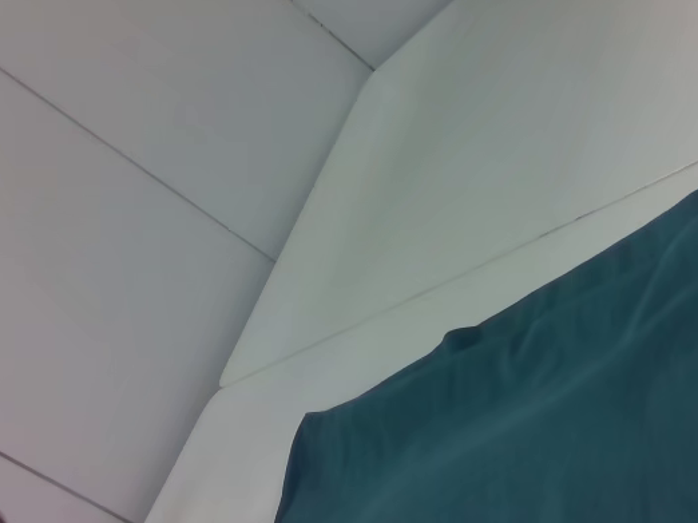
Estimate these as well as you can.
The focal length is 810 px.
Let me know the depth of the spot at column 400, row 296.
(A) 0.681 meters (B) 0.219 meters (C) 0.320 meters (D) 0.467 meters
A
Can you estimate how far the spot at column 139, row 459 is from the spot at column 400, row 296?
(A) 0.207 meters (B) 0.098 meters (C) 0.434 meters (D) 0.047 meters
C
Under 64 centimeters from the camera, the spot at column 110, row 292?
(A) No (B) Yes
A
